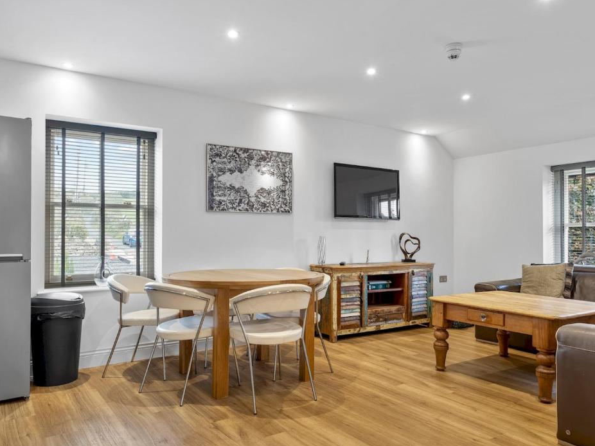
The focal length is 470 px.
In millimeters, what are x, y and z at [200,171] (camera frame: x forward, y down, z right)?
(4794, -529, -988)

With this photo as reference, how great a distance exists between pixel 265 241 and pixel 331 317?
43.5 inches

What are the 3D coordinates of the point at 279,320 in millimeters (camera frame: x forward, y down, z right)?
(3764, 783, -147)

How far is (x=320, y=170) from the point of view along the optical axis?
18.5 ft

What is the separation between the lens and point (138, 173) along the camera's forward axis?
470cm

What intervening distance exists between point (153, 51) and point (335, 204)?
9.13 feet

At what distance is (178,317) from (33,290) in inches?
47.6

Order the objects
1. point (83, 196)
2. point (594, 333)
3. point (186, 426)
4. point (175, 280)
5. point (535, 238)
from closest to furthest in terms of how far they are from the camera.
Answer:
point (594, 333) → point (186, 426) → point (175, 280) → point (83, 196) → point (535, 238)

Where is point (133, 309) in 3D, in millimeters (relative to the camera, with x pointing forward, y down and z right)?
(4414, 810, -1539)

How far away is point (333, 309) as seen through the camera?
200 inches

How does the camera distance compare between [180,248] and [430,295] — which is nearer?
[180,248]

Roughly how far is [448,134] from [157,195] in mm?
4117

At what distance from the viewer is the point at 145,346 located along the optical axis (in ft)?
14.6

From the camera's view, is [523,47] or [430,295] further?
[430,295]

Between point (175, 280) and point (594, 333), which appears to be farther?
point (175, 280)

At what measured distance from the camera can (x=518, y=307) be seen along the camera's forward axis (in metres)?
3.44

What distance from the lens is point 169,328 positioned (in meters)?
3.37

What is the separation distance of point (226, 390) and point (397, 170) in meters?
4.00

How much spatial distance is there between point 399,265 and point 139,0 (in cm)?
397

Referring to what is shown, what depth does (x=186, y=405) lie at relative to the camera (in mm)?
3162

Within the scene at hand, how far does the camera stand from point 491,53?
3.65 m

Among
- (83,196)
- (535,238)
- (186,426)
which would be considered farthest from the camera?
(535,238)

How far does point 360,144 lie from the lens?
237 inches
